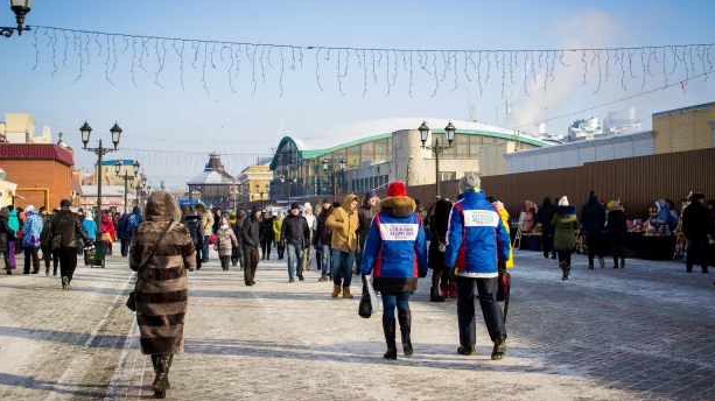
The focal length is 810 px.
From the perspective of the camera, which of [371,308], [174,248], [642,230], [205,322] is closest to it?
[174,248]

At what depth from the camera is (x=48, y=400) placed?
256 inches

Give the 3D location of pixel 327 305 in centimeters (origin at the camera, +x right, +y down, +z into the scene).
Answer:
(-48, 166, 1277)

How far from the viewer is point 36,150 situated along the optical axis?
5873 cm

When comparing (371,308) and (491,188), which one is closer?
(371,308)

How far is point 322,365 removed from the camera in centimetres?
775

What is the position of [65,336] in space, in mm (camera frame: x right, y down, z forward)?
(-3558, 1658, 9933)

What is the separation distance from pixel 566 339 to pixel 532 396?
9.75ft

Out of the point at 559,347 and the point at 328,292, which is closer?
the point at 559,347

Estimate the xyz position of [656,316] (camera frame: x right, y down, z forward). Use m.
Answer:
(4.04, 1.57, 11.01)

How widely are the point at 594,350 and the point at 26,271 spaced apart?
1619 centimetres

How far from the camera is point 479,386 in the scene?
671 cm

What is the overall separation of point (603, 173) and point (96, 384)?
2241 cm

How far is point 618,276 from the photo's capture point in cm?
1731

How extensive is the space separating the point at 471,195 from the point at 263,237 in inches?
716

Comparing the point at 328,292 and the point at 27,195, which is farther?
the point at 27,195

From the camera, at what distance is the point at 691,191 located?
871 inches

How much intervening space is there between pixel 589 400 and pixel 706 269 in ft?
42.2

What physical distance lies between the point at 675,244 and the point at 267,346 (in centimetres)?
1580

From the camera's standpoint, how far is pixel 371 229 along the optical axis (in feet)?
27.0

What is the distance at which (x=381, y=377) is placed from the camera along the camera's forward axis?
714 centimetres

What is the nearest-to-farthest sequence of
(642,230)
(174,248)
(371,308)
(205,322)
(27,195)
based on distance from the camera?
(174,248) → (371,308) → (205,322) → (642,230) → (27,195)

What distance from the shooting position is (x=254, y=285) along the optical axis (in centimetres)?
1682
